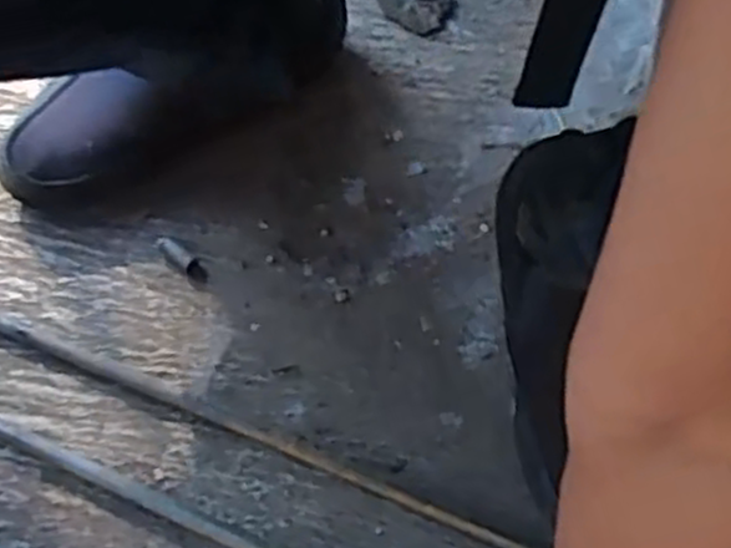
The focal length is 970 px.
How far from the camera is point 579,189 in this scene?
0.494m

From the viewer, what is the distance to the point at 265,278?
2.071 feet

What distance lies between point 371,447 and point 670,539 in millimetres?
301

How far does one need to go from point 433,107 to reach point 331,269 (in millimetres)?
162

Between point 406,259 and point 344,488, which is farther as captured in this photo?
point 406,259

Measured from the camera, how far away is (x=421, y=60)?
743 millimetres

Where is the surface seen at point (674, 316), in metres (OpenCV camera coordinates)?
(0.077, 0.011, 0.239)

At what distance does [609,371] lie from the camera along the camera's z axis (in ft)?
0.875

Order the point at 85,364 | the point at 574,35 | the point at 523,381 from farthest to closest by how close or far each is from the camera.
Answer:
the point at 85,364, the point at 523,381, the point at 574,35

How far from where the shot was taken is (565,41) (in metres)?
0.386

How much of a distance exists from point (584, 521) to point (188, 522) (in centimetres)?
28.7

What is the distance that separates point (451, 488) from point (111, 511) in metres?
0.193

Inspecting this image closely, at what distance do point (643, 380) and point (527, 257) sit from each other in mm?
288

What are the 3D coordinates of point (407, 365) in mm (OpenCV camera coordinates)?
(26, 57, 595)

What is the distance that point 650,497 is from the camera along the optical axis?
0.272m

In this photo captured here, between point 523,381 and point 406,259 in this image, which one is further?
point 406,259

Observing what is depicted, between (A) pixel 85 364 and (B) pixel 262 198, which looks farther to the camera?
(B) pixel 262 198

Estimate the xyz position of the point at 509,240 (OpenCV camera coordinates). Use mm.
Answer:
(85, -19, 569)

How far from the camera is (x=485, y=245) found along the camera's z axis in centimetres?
64.4

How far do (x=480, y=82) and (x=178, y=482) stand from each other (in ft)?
1.224

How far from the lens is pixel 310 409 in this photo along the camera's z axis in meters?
0.574

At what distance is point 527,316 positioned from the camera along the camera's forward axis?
535 millimetres

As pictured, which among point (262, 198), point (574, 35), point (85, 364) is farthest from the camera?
point (262, 198)
